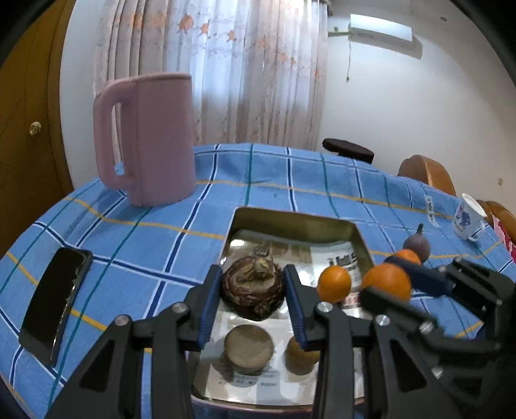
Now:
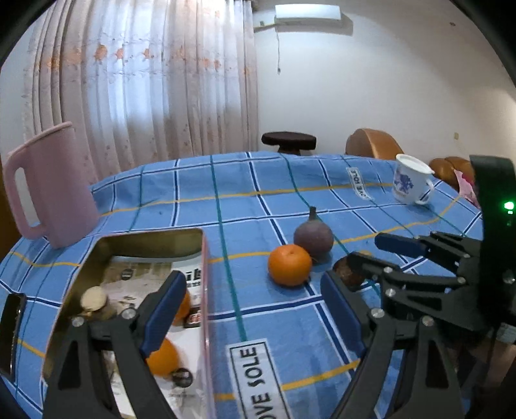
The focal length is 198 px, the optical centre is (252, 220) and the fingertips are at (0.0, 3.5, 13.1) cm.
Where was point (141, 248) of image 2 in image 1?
[272, 227]
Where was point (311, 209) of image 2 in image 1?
[419, 226]
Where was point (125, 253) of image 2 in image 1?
[257, 228]
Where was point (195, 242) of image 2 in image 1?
[332, 232]
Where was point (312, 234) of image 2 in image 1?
[421, 246]
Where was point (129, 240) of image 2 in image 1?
[266, 216]
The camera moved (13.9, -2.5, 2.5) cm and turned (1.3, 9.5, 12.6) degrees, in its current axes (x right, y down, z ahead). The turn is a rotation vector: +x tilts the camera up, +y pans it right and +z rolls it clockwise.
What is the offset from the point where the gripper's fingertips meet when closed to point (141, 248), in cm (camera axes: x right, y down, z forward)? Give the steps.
Same point in image 1: (272, 227)
Lens distortion: too large to triangulate
Depth ≈ 21.9 cm
Right of the camera ≈ -13.9 cm
Down from the camera ≈ 3.6 cm
Offset = (right, down, depth) − fingertips = (-13.9, 3.6, 21.9) − (0.0, 3.5, 13.1) = (-13.9, 0.1, 8.8) cm
Would the fingertips close on that exact spot? no
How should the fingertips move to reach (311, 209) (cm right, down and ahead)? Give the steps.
Same point in image 1: (419, 226)
Lens distortion: too large to triangulate
Depth ≈ 23.3 cm
Right of the camera ≈ 7.2 cm
Down from the camera ≈ -1.3 cm
Offset = (right, down, depth) − fingertips = (7.2, -1.3, 23.3) − (0.0, 3.5, 13.1) = (7.2, -4.8, 10.2) cm
Would the fingertips close on that exact spot? no
